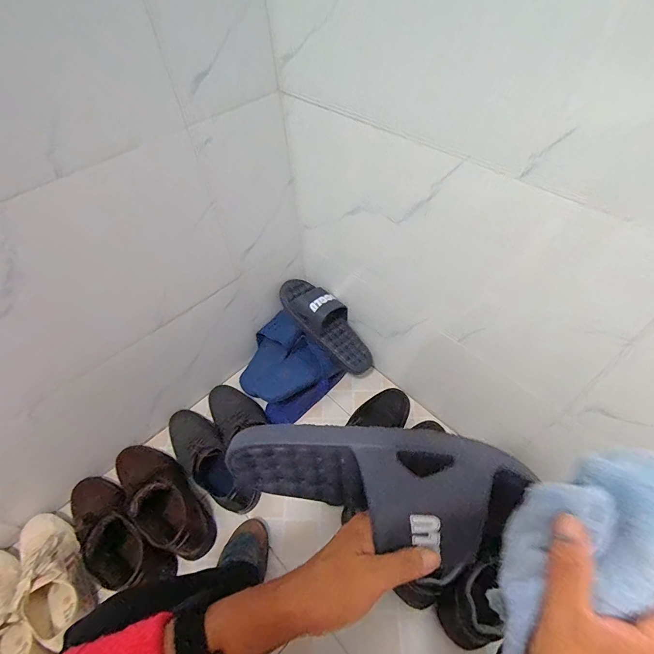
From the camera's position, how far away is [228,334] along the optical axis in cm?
85.3

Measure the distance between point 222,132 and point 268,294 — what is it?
1.196ft

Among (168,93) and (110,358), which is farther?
(110,358)

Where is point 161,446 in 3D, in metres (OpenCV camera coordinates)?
(-0.398, 0.287, 0.887)

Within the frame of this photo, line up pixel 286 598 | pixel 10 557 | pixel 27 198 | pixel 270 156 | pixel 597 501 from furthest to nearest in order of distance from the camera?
pixel 10 557 → pixel 270 156 → pixel 27 198 → pixel 286 598 → pixel 597 501

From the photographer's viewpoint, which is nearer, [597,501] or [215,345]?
[597,501]

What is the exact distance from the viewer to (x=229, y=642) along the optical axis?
0.25m

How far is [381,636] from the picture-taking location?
2.070ft

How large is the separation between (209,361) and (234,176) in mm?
417

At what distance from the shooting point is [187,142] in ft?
1.82

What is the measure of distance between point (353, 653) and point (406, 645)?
0.298ft

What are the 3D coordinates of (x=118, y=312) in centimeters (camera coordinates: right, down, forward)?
(-36.7, -2.5, 65.1)

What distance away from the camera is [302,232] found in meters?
0.82

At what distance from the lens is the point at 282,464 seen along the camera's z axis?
0.34 meters

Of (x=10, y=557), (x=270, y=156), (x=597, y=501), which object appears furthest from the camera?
(x=10, y=557)

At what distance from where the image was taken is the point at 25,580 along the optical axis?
0.65 metres

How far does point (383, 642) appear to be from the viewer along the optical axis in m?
0.63

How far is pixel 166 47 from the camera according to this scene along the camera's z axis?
0.45 m

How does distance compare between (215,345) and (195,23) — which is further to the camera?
(215,345)

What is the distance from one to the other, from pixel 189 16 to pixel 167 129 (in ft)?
0.44

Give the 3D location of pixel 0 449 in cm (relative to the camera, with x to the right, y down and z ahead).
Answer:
(-57.2, 21.5, 64.7)

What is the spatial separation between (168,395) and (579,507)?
803mm

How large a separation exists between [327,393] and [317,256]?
1.116 feet
